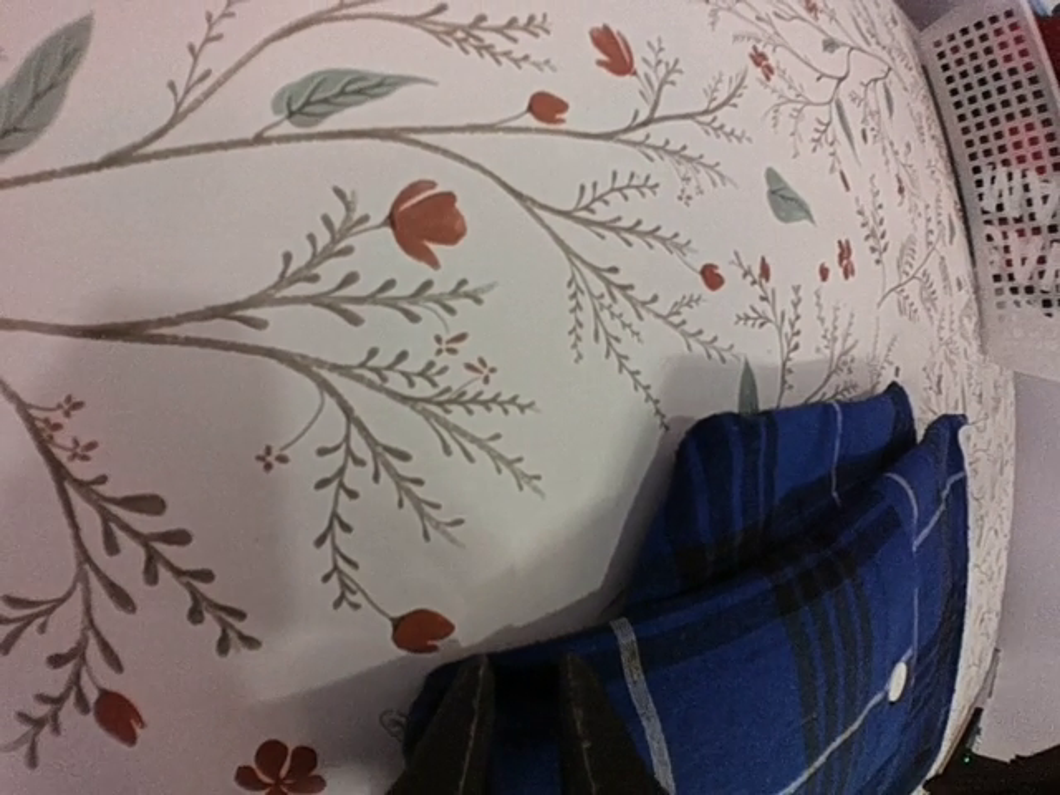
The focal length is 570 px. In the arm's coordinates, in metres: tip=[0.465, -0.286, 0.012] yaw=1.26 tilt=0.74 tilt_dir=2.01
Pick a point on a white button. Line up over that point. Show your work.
White button: pixel (900, 678)
Going straight down, the gripper lands at: (526, 675)
Gap right in the picture ≈ 0.119 m
Gap up in the picture ≈ -0.036 m
Picture right, in the arm's axes = (cos(yaw), sin(yaw)) = (cos(1.26), sin(1.26)) = (0.306, 0.952)
Picture up, in the arm's axes = (-sin(yaw), cos(yaw)) = (-0.952, 0.306)
Move = gap right × picture right + gap up × picture up = 0.119 × (0.306, 0.952) + (-0.036) × (-0.952, 0.306) = (0.071, 0.102) m
New position = tip + move = (0.465, -0.286) + (0.071, 0.102) = (0.536, -0.184) m
Length of the move = √(0.071² + 0.102²) = 0.124 m
Lined up before moving (within 0.02 m)? 0.124 ≥ 0.02, so no
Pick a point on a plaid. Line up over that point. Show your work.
Plaid: pixel (804, 562)
Going straight down, the gripper lands at: (526, 675)
Gap right in the picture ≈ 0.069 m
Gap up in the picture ≈ 0.012 m
Picture right, in the arm's axes = (cos(yaw), sin(yaw)) = (cos(1.26), sin(1.26)) = (0.306, 0.952)
Picture up, in the arm's axes = (-sin(yaw), cos(yaw)) = (-0.952, 0.306)
Move = gap right × picture right + gap up × picture up = 0.069 × (0.306, 0.952) + 0.012 × (-0.952, 0.306) = (0.010, 0.069) m
New position = tip + move = (0.465, -0.286) + (0.010, 0.069) = (0.475, -0.217) m
Length of the move = √(0.010² + 0.069²) = 0.070 m
Lined up before moving (within 0.02 m)? 0.070 ≥ 0.02, so no
